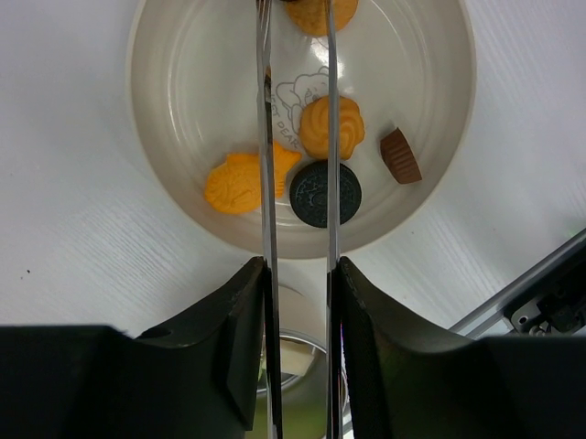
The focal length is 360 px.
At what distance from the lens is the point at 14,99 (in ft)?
0.659

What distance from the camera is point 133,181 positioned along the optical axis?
0.745 ft

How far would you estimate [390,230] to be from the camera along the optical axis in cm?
23.8

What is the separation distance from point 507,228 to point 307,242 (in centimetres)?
16.9

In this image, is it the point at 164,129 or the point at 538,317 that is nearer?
the point at 164,129

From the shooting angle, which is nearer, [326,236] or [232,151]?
[232,151]

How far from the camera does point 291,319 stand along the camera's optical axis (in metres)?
0.227

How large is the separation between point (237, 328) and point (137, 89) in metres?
0.157

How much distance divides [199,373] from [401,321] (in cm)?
4.6

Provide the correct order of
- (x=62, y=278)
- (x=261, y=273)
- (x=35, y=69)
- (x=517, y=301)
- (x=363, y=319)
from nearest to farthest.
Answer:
1. (x=363, y=319)
2. (x=261, y=273)
3. (x=35, y=69)
4. (x=62, y=278)
5. (x=517, y=301)

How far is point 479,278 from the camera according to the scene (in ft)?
0.989

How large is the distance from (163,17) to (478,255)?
0.914 feet

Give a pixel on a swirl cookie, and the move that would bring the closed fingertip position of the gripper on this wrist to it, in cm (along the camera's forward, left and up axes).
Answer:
(344, 127), offset (6.9, -2.8, 7.6)

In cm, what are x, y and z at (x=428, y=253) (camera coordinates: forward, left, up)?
(28.4, -10.4, -2.7)

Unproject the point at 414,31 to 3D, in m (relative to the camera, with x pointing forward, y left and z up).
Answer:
(0.215, -0.071, 0.115)

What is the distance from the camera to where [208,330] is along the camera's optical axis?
7.6 centimetres

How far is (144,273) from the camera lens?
0.823ft

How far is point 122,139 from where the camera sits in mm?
217
